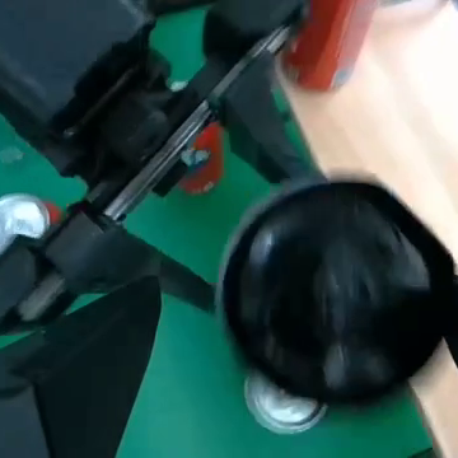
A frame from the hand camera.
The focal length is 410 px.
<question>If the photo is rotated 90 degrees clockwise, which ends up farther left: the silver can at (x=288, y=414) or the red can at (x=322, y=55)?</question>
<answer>the silver can</answer>
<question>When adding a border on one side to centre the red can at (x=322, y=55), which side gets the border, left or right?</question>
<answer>right</answer>
